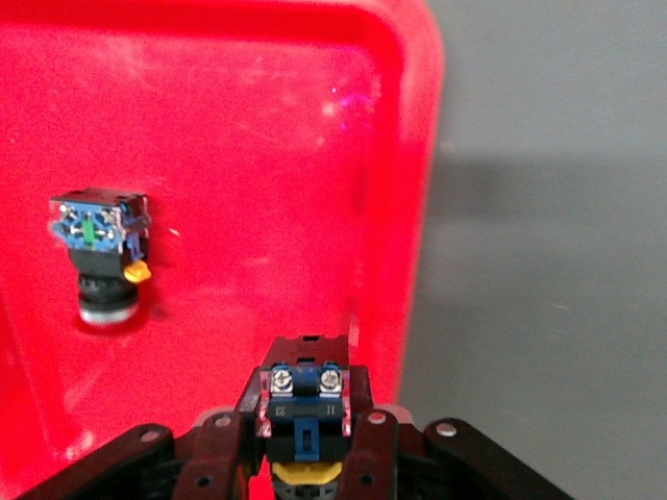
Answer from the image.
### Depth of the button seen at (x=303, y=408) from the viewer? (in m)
0.118 meters

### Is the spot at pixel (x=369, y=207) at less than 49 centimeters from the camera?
Yes

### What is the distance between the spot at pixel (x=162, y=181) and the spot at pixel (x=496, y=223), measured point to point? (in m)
0.177 meters

